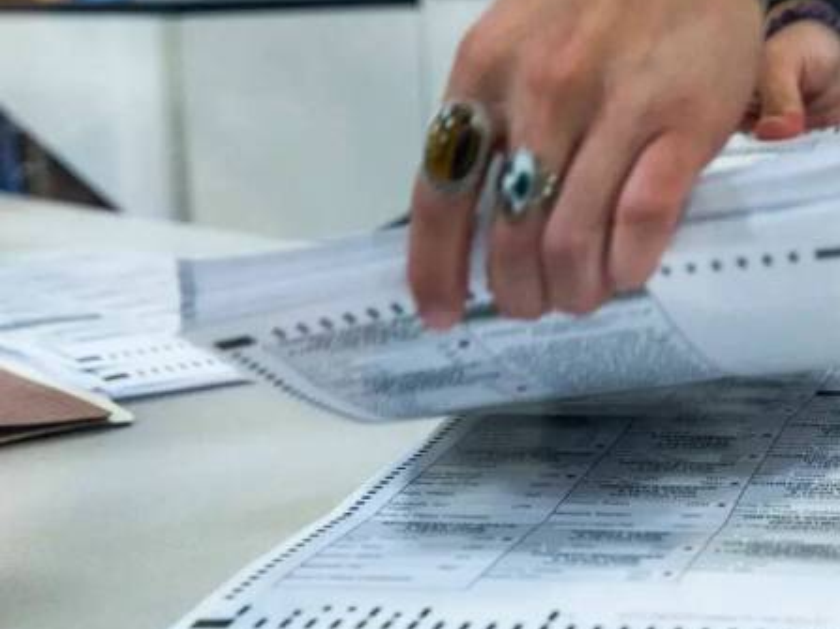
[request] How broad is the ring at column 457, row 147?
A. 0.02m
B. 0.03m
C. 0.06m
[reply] A
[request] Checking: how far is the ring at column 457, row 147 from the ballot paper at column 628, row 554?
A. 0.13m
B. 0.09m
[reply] A
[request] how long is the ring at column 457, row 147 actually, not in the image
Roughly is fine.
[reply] 0.03m
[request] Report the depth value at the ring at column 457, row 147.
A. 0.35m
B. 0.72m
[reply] B
